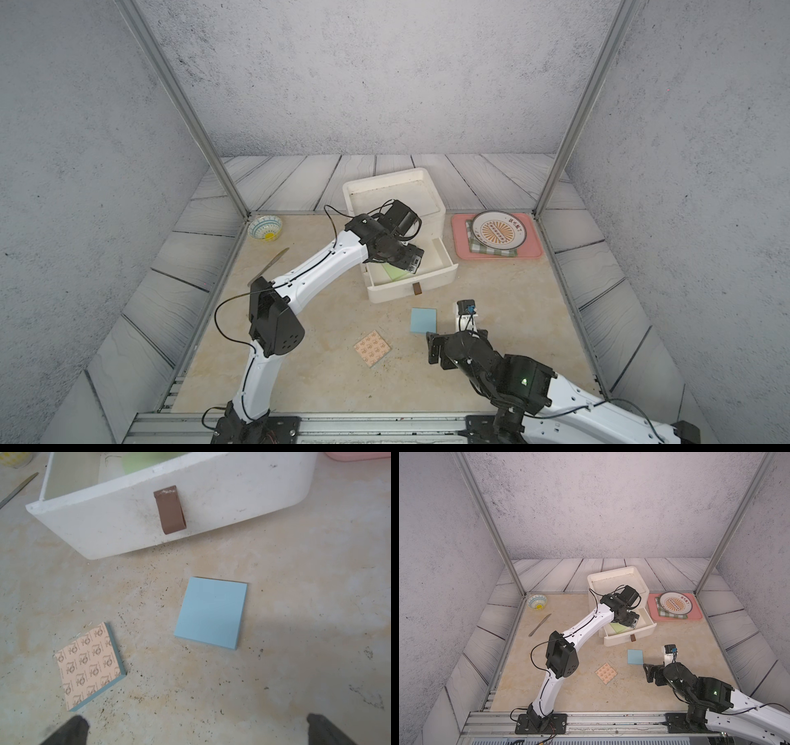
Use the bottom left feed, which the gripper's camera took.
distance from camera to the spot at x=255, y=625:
0.255 m
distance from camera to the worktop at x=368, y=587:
0.236 m
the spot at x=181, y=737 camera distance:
0.237 m
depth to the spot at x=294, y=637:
0.239 m
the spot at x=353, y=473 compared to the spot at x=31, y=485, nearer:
the spot at x=353, y=473
